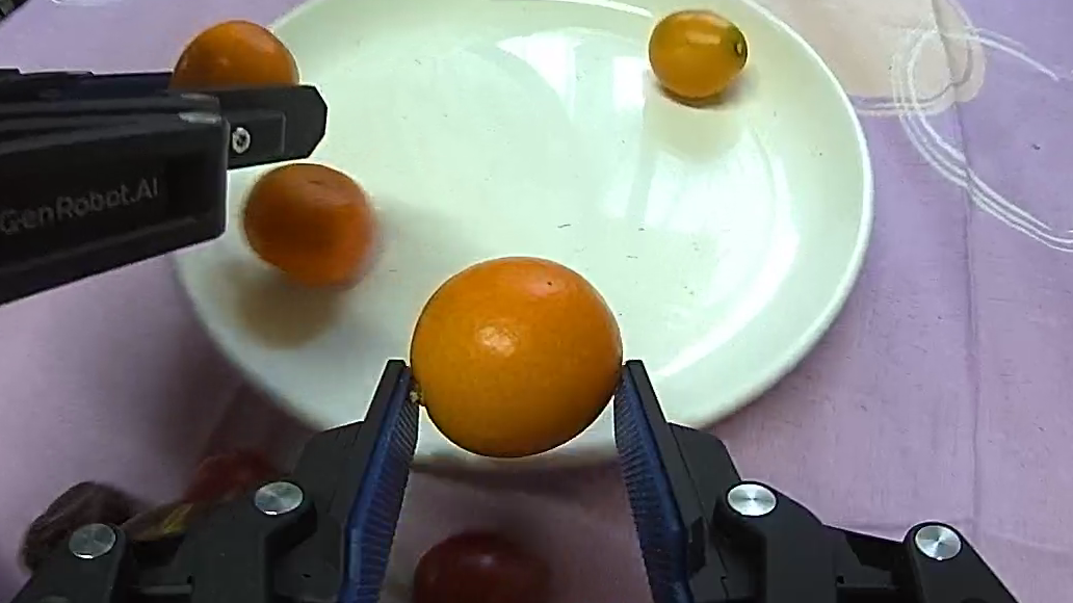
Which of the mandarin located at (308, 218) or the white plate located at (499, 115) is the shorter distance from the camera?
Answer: That would be the mandarin.
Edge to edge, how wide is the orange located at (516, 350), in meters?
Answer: About 0.036 m, judging by the image.
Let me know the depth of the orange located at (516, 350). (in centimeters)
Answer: Roughly 10.3 cm.
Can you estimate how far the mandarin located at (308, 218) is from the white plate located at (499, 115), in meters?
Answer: Roughly 0.104 m.
